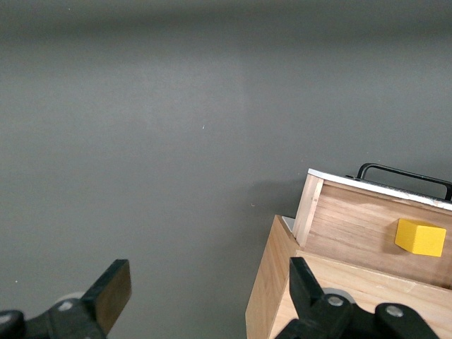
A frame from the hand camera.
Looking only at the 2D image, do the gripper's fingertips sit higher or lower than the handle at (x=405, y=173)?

lower

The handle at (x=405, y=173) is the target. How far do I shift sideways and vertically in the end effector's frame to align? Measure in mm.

right 312, up 34

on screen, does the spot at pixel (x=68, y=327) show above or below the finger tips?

below

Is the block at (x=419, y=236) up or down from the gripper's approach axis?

down

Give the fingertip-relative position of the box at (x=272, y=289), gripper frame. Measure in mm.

right 89, down 172, forward 305

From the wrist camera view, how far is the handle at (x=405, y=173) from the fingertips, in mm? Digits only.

436

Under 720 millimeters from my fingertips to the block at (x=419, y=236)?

yes

